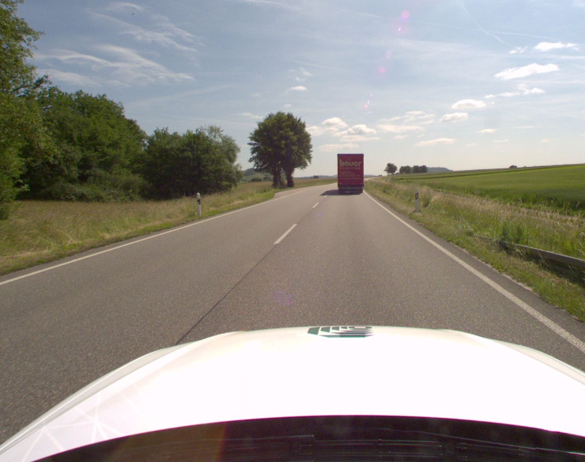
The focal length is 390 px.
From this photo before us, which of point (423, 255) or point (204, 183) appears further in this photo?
point (204, 183)

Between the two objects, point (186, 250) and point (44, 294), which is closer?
point (44, 294)

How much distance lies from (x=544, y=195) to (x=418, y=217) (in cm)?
1616

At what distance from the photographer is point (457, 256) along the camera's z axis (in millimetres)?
7498

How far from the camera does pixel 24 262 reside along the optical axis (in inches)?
334

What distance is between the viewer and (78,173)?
51609mm

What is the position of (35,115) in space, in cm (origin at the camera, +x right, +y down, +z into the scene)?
(-800, -365, 1297)

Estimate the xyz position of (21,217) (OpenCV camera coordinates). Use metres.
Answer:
(-10.23, -0.62, 16.35)

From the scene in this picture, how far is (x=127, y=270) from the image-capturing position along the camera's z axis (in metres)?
7.43

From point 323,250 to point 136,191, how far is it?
181 ft

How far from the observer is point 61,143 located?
54.6 m

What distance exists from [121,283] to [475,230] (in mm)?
7783

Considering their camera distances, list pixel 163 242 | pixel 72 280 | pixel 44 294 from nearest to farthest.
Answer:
pixel 44 294
pixel 72 280
pixel 163 242

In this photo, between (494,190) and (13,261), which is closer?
(13,261)

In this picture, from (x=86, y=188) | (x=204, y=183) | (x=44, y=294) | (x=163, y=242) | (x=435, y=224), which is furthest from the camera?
(x=204, y=183)

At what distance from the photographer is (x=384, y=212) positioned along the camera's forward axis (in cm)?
1747

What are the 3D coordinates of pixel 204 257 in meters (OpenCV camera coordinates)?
(-1.71, 0.50, 8.26)

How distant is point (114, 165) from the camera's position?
61425 mm

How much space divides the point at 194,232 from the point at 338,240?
4.93 meters

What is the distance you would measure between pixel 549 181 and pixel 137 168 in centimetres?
6259

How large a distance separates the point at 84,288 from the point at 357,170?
32.4m

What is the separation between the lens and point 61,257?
8.97 m

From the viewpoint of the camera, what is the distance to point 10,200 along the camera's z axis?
14.5 meters
